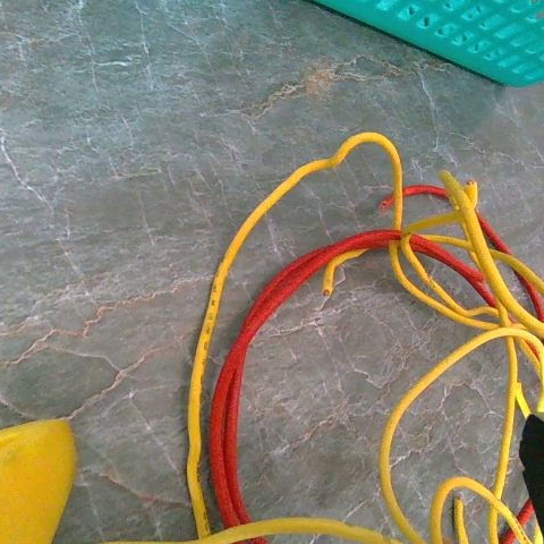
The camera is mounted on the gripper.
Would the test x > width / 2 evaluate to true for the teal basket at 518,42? yes
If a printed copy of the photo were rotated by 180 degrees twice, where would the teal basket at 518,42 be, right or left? right
